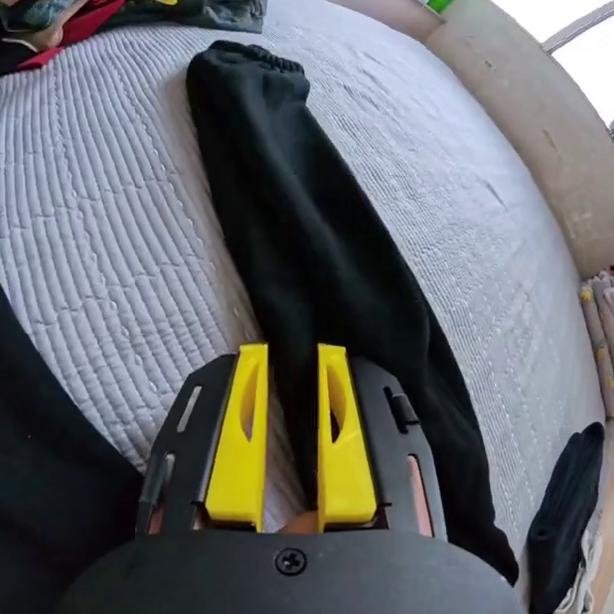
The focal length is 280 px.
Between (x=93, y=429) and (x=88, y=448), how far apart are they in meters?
0.013

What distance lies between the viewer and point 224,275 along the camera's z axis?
22.4 centimetres

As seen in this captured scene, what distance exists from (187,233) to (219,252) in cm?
3.2

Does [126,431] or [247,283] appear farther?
[247,283]

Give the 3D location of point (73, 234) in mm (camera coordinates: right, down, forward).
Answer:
(-183, -64, 172)

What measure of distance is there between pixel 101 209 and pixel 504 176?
1238 mm

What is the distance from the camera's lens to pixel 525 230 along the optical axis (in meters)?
0.764

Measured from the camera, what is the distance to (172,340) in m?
0.188

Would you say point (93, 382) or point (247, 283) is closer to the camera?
point (93, 382)

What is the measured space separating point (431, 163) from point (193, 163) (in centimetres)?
49.4

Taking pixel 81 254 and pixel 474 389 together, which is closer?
pixel 81 254

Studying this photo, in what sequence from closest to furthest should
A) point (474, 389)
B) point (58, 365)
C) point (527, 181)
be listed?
point (58, 365)
point (474, 389)
point (527, 181)

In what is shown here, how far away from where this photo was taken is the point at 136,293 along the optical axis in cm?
18.6

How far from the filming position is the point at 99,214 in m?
0.188

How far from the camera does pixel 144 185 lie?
0.706 feet

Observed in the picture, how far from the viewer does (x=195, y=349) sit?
19.4 cm

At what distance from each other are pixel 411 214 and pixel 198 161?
306 mm

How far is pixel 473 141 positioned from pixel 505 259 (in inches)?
22.01

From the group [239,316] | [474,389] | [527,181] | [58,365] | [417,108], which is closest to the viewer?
[58,365]

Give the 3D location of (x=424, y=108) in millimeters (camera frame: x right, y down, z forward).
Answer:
(343, -590, 674)

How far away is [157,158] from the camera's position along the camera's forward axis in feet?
0.754

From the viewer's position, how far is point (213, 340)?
0.667 ft

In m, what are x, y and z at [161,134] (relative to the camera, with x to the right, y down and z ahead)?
(-0.148, -0.185, 0.240)
